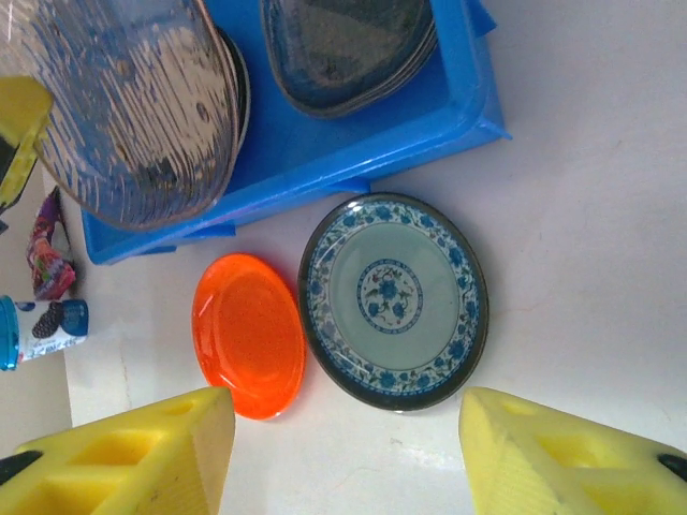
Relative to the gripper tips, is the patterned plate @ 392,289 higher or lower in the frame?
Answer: The patterned plate @ 392,289 is higher in the frame.
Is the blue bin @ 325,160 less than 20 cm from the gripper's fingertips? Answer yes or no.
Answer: yes
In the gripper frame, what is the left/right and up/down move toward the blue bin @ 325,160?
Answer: Move 0.011 m left and 0.021 m up.
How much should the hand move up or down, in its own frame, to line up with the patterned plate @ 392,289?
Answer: Move 0.083 m down.
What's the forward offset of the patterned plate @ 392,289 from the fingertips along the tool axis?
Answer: 0.189 m in the pointing direction.
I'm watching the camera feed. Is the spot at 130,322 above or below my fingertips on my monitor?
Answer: In the photo, the spot at 130,322 is above the fingertips.
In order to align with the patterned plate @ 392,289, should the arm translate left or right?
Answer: Hmm, right.
